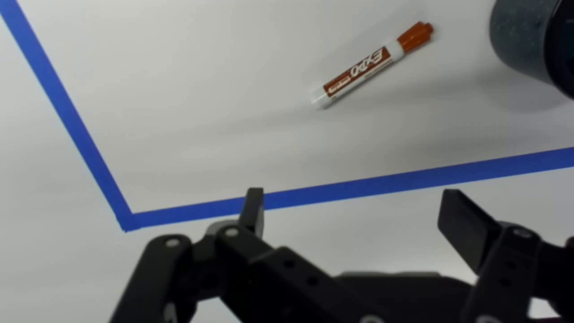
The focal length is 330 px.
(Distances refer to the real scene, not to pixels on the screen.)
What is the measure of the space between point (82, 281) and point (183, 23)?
396 mm

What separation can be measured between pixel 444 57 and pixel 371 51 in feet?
0.214

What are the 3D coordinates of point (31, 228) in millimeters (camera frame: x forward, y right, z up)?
(424, -331, -84)

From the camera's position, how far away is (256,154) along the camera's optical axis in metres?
0.355

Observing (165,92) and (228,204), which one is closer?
(165,92)

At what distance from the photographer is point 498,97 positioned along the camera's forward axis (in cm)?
30.9

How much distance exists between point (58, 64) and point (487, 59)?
40.2cm

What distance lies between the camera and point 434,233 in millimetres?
391

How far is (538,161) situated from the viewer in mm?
338

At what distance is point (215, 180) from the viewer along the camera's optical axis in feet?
1.225

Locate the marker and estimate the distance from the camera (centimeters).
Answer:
(358, 70), 29.8 centimeters

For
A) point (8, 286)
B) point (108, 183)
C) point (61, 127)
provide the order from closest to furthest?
point (61, 127)
point (108, 183)
point (8, 286)

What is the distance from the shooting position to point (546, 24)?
0.640ft

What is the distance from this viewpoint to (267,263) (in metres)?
0.091

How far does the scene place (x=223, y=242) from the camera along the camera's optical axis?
11.0 cm

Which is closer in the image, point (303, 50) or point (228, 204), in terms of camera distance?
point (303, 50)

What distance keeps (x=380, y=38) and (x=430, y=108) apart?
0.280ft

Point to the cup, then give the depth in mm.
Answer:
(520,36), 231 mm

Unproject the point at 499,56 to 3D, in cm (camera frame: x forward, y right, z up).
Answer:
(28.5, 18.3, 9.2)
